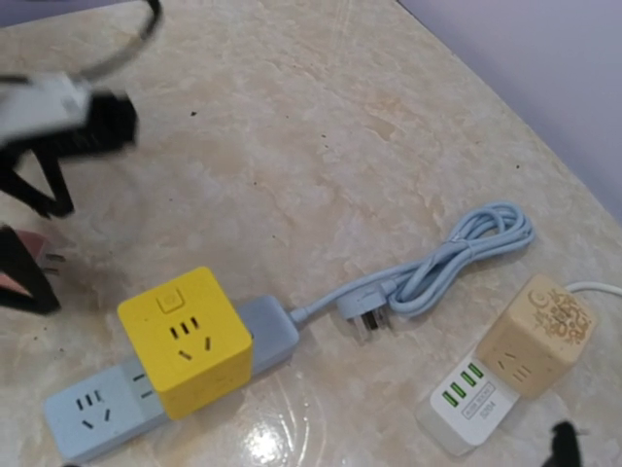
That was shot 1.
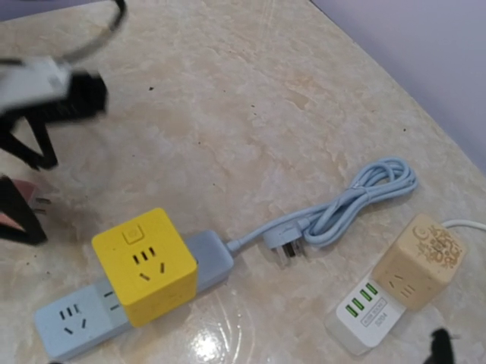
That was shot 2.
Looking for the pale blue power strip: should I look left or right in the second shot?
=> left
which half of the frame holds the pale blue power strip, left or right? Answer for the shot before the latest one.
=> left
